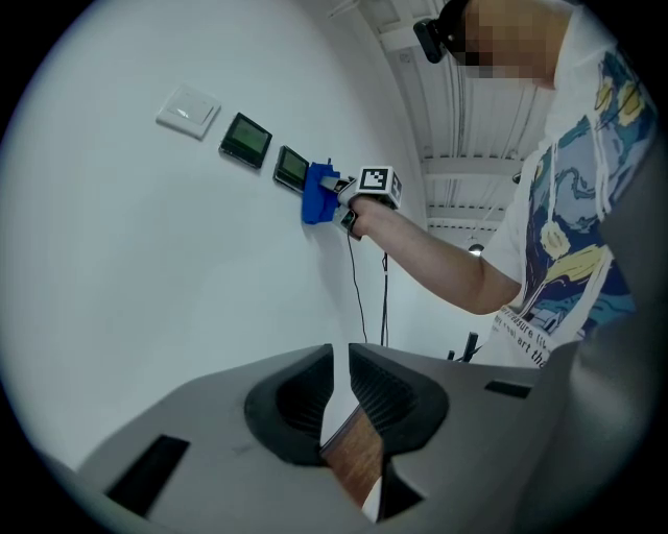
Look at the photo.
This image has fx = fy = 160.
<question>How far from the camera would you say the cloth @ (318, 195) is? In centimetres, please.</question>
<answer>It's about 37.9cm away.</answer>
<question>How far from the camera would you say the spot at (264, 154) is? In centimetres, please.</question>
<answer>It's about 26.2cm away.</answer>
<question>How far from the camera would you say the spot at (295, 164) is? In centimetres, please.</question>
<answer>It's about 32.8cm away.</answer>
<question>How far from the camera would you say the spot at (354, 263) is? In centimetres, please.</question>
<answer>It's about 58.4cm away.</answer>
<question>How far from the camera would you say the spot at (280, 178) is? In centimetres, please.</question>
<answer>It's about 30.3cm away.</answer>
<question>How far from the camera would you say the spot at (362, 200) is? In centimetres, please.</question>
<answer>It's about 30.5cm away.</answer>
